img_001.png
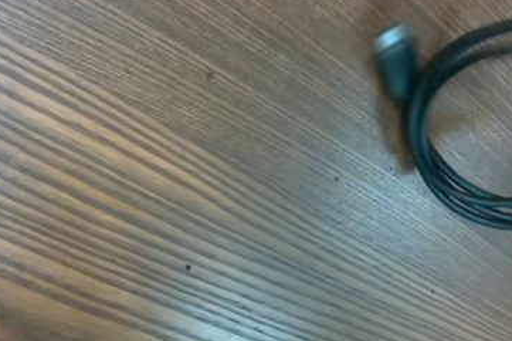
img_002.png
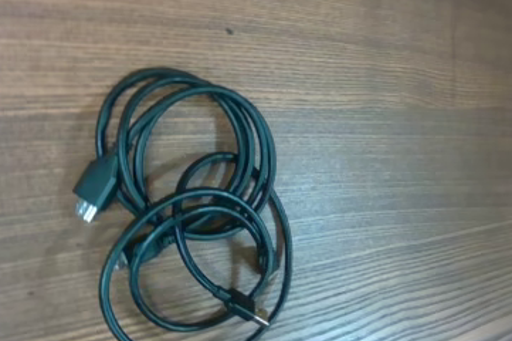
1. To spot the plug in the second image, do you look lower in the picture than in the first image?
yes
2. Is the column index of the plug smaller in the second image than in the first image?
yes
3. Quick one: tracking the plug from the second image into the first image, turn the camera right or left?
right
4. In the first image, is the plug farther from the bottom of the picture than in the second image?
yes
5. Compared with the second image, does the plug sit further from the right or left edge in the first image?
left
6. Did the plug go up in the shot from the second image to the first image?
yes
